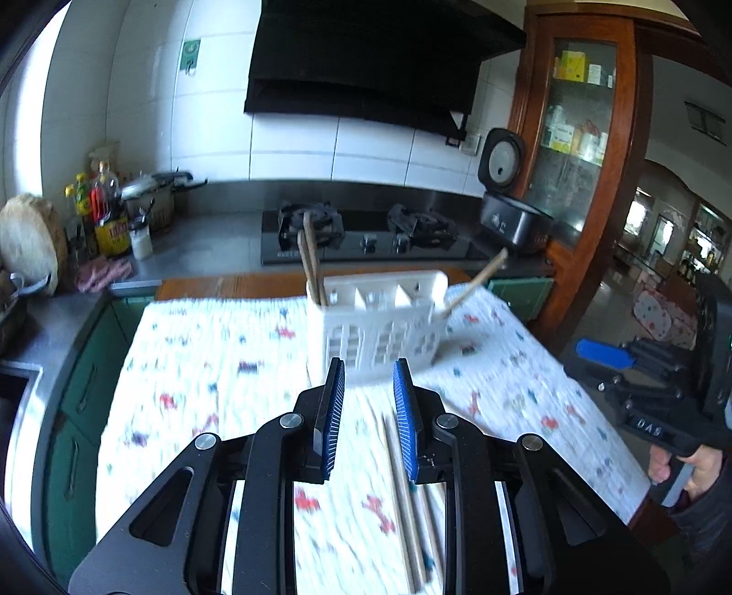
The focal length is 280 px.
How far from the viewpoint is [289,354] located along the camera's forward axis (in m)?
0.420

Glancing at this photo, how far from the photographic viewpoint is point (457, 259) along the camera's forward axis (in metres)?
0.879

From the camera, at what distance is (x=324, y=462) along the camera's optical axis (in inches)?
2.62

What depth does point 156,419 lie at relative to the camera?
267 mm

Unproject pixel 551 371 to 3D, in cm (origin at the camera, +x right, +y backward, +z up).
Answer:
(35.3, -45.1, -14.7)

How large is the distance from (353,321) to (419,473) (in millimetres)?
253

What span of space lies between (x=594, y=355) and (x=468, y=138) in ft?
4.109

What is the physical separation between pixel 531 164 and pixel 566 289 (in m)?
0.618

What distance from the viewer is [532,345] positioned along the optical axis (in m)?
0.521

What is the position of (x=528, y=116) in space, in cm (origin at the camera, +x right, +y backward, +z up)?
(77.9, -101.2, 87.8)

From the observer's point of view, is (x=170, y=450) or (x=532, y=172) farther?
(x=532, y=172)

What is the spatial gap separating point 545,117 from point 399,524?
1543 mm

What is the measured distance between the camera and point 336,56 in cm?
70.2

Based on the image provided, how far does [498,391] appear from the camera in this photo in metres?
0.405

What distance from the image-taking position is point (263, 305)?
1.669 feet

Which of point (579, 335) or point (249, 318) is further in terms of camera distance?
point (579, 335)
